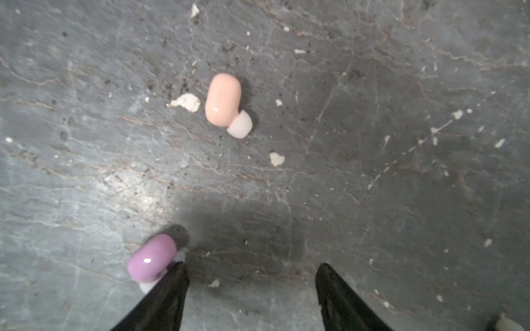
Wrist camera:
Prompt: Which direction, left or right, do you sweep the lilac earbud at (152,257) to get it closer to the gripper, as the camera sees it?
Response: right

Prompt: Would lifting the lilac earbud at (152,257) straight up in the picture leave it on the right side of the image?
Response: no

